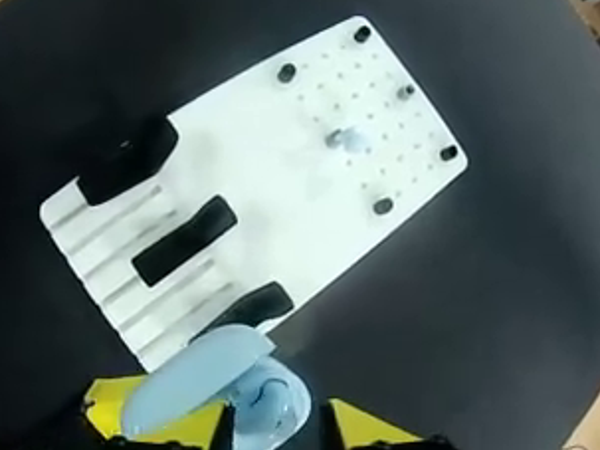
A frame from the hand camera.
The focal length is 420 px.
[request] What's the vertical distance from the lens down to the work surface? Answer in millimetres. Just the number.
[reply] 277
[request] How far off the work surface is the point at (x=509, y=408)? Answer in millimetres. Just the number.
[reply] 0
